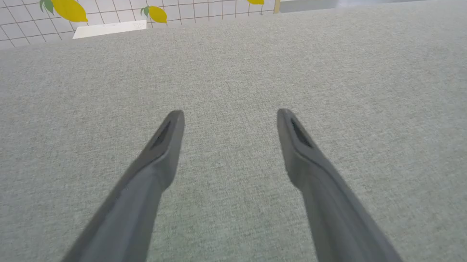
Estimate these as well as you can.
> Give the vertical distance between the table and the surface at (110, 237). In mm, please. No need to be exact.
Its height is 82 mm.
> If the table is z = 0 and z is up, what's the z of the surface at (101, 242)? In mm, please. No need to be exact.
Its height is 83 mm.
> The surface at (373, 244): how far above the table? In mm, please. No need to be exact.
Its height is 82 mm.
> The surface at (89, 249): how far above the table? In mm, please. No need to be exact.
Its height is 84 mm.
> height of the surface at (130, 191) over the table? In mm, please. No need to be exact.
Its height is 78 mm.
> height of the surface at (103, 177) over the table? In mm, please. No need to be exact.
Its height is 0 mm.
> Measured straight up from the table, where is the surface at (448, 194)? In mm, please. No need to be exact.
It's 0 mm up.
